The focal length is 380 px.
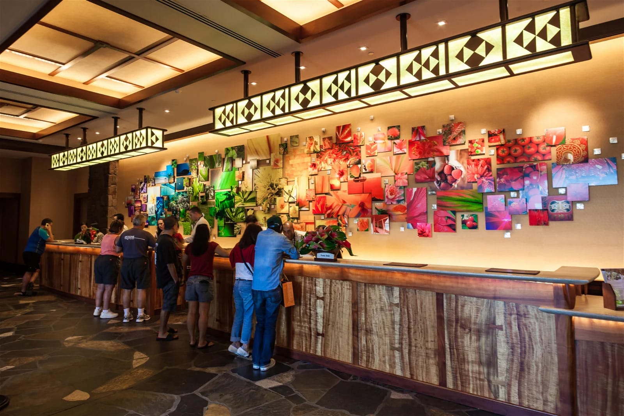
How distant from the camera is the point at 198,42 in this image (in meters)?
4.62

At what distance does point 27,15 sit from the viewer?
428 centimetres

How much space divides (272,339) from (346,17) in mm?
3644

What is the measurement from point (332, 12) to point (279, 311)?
3.61 m

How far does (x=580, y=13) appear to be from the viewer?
3.01 m

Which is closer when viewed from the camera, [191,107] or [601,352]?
[601,352]

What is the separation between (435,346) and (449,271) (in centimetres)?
72

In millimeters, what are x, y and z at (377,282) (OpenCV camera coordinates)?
(659, 746, 3785)

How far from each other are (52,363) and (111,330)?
1378 mm

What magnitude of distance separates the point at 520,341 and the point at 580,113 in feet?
10.0

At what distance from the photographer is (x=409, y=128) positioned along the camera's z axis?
5789 mm

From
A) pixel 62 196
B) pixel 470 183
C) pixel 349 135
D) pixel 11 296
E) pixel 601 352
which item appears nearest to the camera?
pixel 601 352

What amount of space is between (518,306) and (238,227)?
6.20 m

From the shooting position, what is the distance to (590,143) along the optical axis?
14.4ft

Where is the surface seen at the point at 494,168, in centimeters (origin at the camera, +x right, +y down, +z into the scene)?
(243, -52, 502)

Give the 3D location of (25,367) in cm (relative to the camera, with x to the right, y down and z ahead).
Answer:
(-318, 177, 419)

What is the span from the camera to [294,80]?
20.0 ft

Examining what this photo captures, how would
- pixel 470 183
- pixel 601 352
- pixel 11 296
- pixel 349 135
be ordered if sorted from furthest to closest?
pixel 11 296, pixel 349 135, pixel 470 183, pixel 601 352

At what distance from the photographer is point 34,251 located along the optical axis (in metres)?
8.45

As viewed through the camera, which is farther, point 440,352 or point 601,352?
point 440,352

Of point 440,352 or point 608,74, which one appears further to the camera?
point 608,74

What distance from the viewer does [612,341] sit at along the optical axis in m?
2.62

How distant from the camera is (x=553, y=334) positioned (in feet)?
9.34
